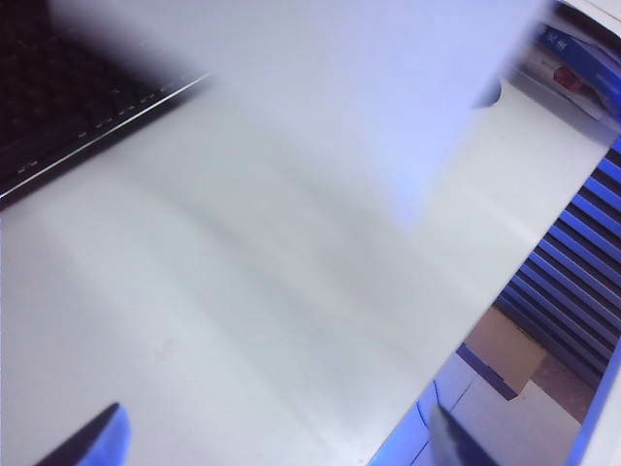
- tool tip to the keyboard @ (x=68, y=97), in tool frame
1: left by 20.0 centimetres / up by 0.1 centimetres / forward by 30.8 centimetres 2: right by 20.0 centimetres / up by 0.1 centimetres / forward by 30.8 centimetres
- 1
